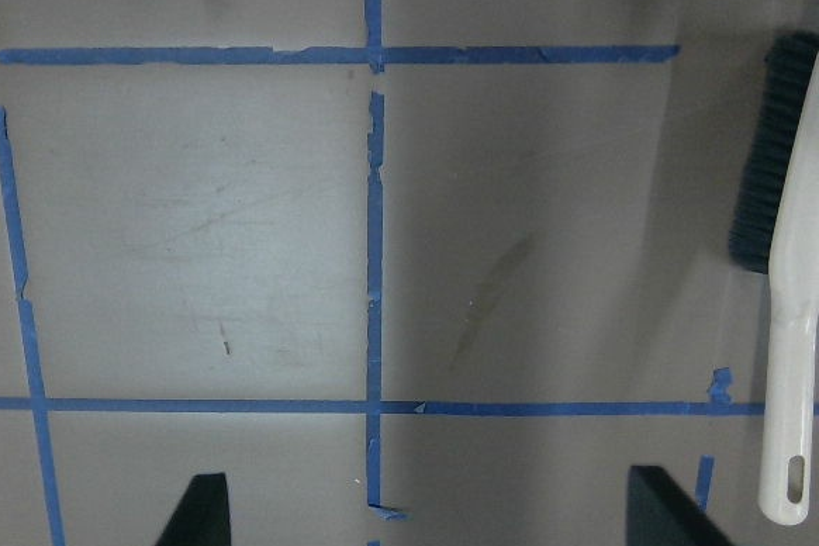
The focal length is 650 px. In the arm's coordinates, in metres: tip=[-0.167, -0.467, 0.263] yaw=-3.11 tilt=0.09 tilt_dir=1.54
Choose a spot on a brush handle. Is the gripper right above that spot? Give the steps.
Brush handle: pixel (785, 427)
Spot straight below the gripper: (395, 258)
Error right in the picture ≈ 0.218 m
Error up in the picture ≈ -0.087 m
Picture right, in the arm's axes = (cos(yaw), sin(yaw)) = (cos(-3.11), sin(-3.11)) = (-1.000, -0.032)
Picture up, in the arm's axes = (-sin(yaw), cos(yaw)) = (0.032, -1.000)
Move = error right · picture right + error up · picture up = 0.218 · (-1.000, -0.032) + (-0.087) · (0.032, -1.000) = (-0.221, 0.080) m
Goal = tip + move = (-0.167, -0.467) + (-0.221, 0.080) = (-0.388, -0.387) m
Length of the move = √((-0.221)² + 0.080²) = 0.235 m
Lined up (within 0.02 m)? 0.235 ≥ 0.02, so no
